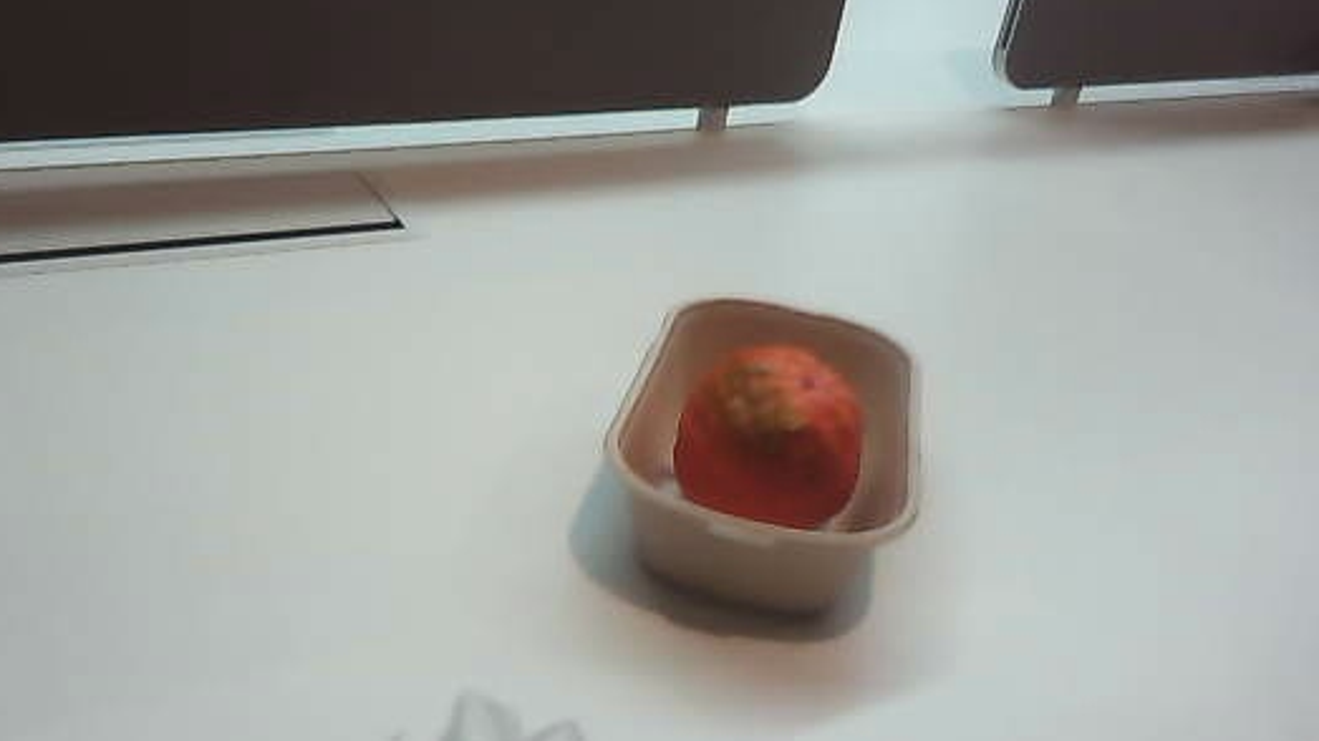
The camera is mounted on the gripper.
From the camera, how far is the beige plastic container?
398 mm.
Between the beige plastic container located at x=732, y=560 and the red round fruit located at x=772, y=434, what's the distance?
52 mm.
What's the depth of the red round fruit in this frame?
420 mm.
